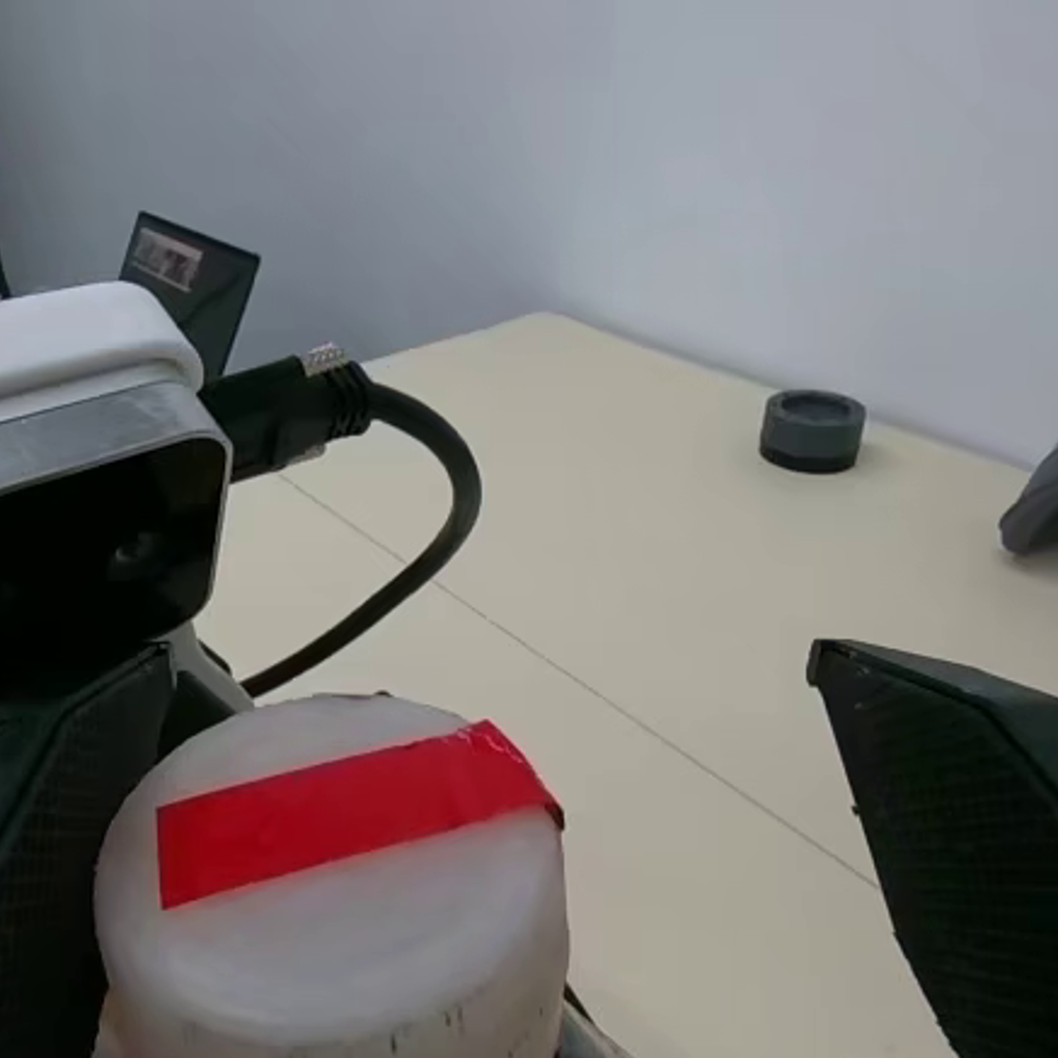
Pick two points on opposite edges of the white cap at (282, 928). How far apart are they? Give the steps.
Real span ~ 3.9 cm
Opposite edges: (98, 928), (567, 928)
Span in the image = 567 - 98 = 469 px
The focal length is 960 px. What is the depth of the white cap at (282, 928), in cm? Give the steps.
Depth = focal length * real span / span in the image = 960 * 3.9 / 469 = 8.0 cm
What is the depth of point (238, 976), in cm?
7.3
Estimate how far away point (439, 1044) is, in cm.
7.2
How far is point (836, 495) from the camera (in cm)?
58.1
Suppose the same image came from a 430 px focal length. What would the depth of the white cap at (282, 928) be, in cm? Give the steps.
Depth = focal length * real span / span in the image = 430 * 3.9 / 469 = 3.6 cm
